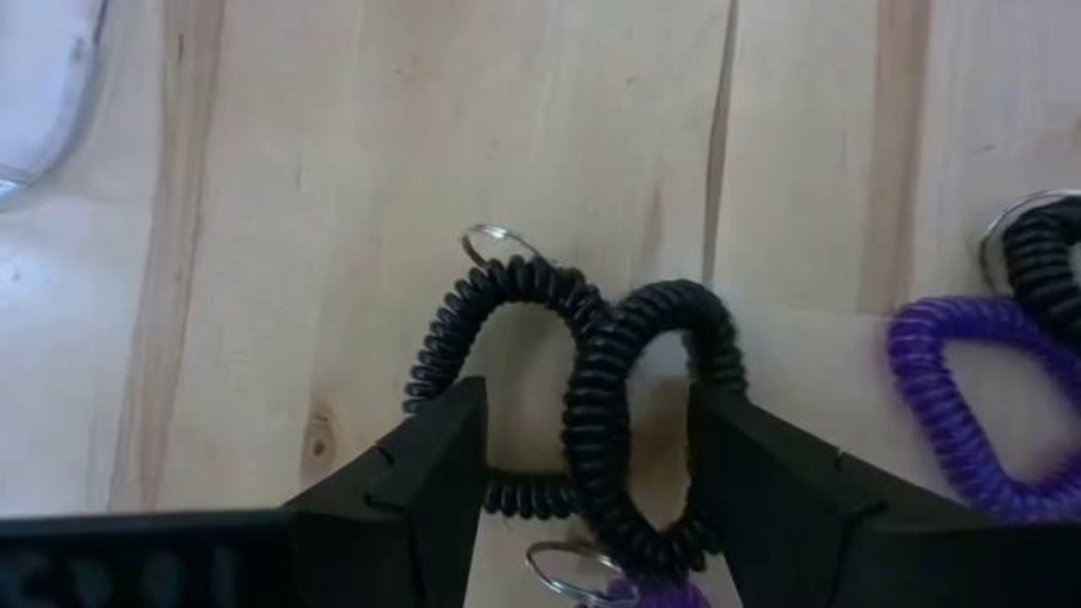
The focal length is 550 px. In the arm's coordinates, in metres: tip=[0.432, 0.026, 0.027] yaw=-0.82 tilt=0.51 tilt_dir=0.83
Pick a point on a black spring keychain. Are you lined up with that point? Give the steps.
Black spring keychain: at (575, 397)
Spot straight below the gripper: (595, 402)
Error right in the image ≈ -0.004 m
Error up in the image ≈ 0.001 m
Image right, in the arm's axes = (cos(yaw), sin(yaw)) = (cos(-0.82), sin(-0.82)) = (0.682, -0.731)
Image up, in the arm's axes = (-sin(yaw), cos(yaw)) = (0.731, 0.682)
Move = error right × image right + error up × image up = -0.004 × (0.682, -0.731) + 0.001 × (0.731, 0.682) = (-0.002, 0.004) m
Goal = tip + move = (0.432, 0.026) + (-0.002, 0.004) = (0.430, 0.030) m
Length of the move = √((-0.002)² + 0.004²) = 0.004 m
Lined up (within 0.02 m)? 0.004 < 0.02, so yes
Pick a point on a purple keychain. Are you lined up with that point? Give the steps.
Purple keychain: at (955, 406)
Spot straight below the gripper: (595, 402)
Error right in the image ≈ 0.074 m
Error up in the image ≈ -0.001 m
Image right, in the arm's axes = (cos(yaw), sin(yaw)) = (cos(-0.82), sin(-0.82)) = (0.682, -0.731)
Image up, in the arm's axes = (-sin(yaw), cos(yaw)) = (0.731, 0.682)
Move = error right × image right + error up × image up = 0.074 × (0.682, -0.731) + (-0.001) × (0.731, 0.682) = (0.050, -0.055) m
Goal = tip + move = (0.432, 0.026) + (0.050, -0.055) = (0.482, -0.029) m
Length of the move = √(0.050² + (-0.055)²) = 0.074 m
Lined up (within 0.02 m)? 0.074 ≥ 0.02, so no
